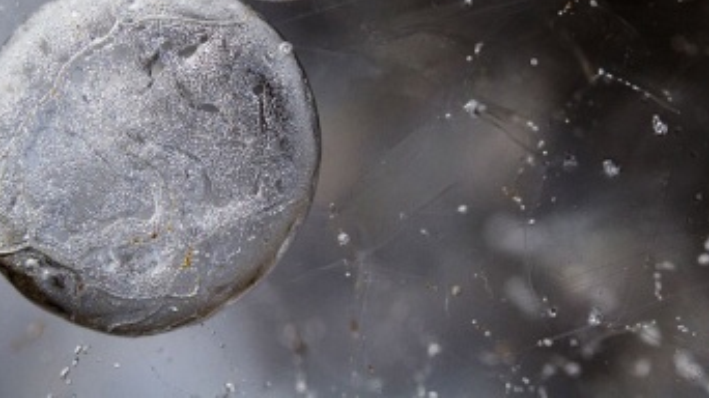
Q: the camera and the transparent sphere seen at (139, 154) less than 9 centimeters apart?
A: Yes.
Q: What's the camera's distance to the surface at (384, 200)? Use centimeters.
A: About 6.8 centimeters.
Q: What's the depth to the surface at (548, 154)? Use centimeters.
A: About 6.8 centimeters.
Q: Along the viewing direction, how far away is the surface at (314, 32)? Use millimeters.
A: About 68 millimeters.
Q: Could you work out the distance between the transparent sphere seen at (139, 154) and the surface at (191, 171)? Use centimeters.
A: About 0.2 centimeters.
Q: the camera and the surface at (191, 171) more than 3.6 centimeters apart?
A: Yes.
